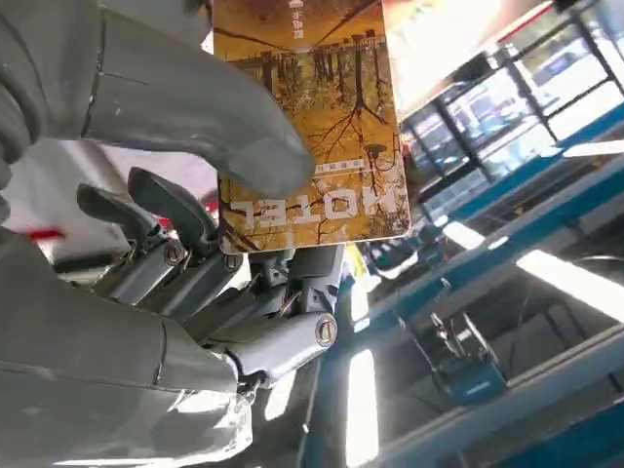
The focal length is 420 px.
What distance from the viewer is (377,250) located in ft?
6.80

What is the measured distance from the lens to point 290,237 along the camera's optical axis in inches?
4.78

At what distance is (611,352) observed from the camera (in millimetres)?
2059

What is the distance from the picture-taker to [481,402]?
6.520 feet

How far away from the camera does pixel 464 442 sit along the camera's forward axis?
2.15 meters

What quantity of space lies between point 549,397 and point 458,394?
1.709 feet

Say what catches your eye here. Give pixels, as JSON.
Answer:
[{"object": "card", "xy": [315, 118]}]

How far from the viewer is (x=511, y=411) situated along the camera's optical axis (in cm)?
212.3

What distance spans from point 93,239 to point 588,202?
388.0 cm

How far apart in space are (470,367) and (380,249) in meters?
0.69

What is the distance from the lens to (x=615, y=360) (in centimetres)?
206.2

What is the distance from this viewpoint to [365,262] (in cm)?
208.5

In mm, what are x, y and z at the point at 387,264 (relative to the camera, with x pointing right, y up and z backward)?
(365, -150, -2064)

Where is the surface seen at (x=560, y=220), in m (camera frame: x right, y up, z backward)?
(2.159, 0.115, -3.718)
